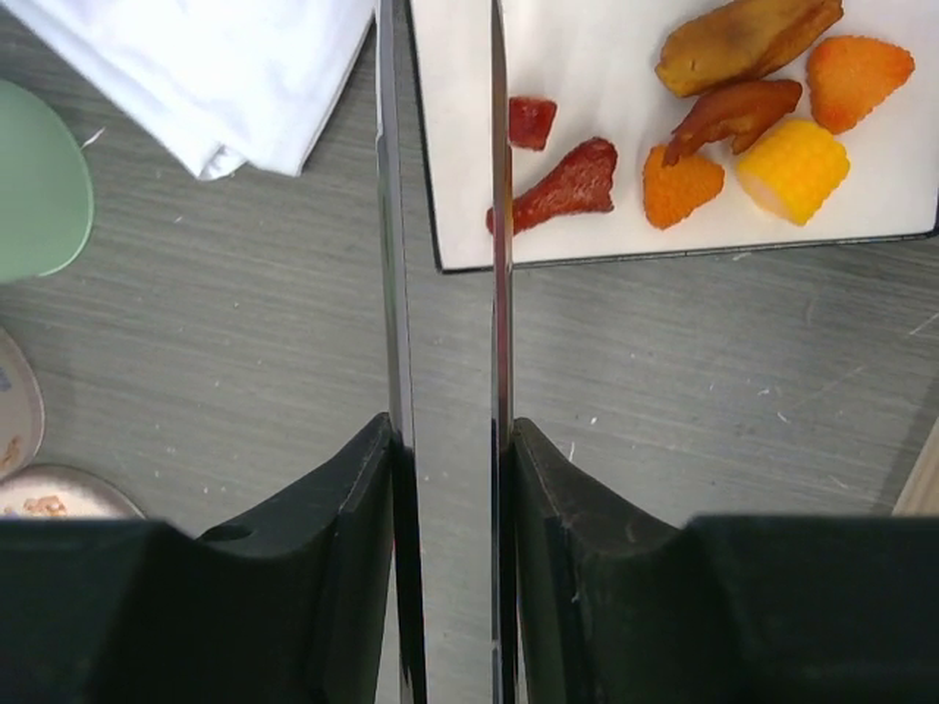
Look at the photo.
Q1. Which is more near to the fingers, the white plate at 616,59 or the red strip at 565,184?
A1. the red strip

